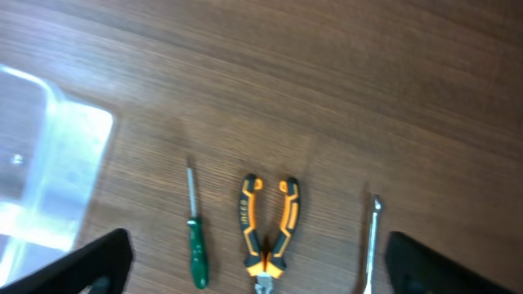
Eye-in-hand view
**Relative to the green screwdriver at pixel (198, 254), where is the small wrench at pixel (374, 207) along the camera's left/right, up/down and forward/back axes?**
0.188 meters to the right, then 0.044 meters up, then 0.016 meters forward

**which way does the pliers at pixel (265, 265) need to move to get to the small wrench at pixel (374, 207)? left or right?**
Right

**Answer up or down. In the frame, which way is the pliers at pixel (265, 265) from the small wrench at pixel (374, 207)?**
Down

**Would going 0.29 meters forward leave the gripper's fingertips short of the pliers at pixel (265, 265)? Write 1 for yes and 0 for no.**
0

